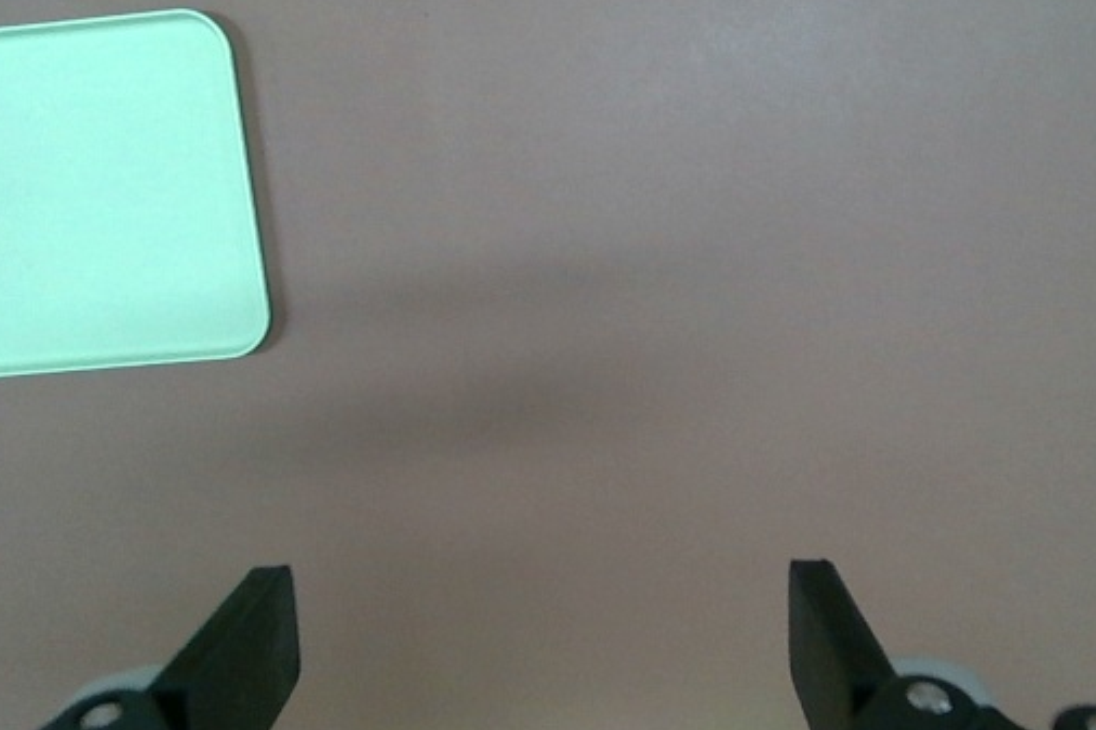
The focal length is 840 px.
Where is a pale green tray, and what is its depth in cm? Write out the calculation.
Pixel: (81, 222)
Edges: (58, 22), (87, 368)
Size in the image = sqrt((87 - 58)^2 + (368 - 22)^2) = 347 px
True size: about 26.8 cm
Distance from the camera = focal length * true size / size in the image = 840 * 26.8 / 347 = 64.9 cm
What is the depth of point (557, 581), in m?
0.686
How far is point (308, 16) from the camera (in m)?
0.621
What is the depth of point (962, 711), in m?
0.101
